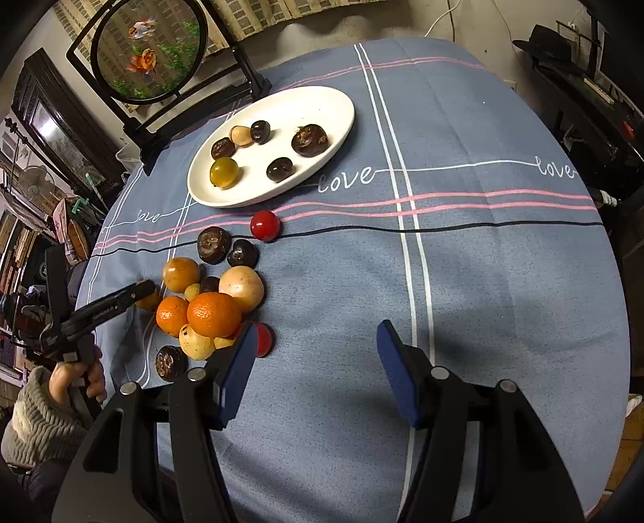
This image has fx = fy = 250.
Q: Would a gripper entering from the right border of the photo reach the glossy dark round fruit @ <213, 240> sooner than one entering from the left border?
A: no
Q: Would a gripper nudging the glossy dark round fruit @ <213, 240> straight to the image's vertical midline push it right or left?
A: right
